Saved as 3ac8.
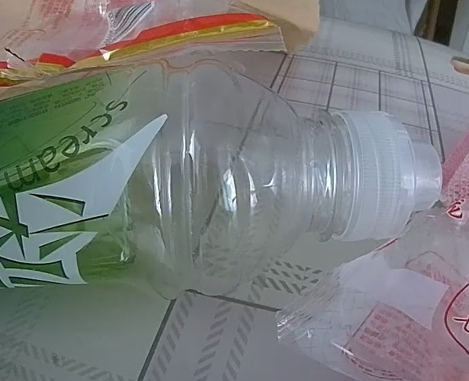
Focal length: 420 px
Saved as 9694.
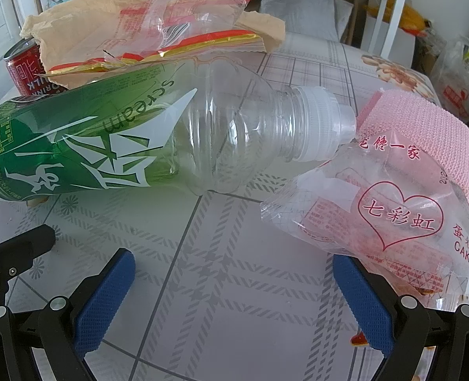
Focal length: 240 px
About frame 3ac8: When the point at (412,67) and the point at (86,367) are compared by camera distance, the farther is the point at (412,67).
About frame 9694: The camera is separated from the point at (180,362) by nine centimetres.
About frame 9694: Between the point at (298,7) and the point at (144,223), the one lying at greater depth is the point at (298,7).
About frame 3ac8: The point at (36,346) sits thirteen centimetres from the camera.
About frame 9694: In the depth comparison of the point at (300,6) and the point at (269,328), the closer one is the point at (269,328).
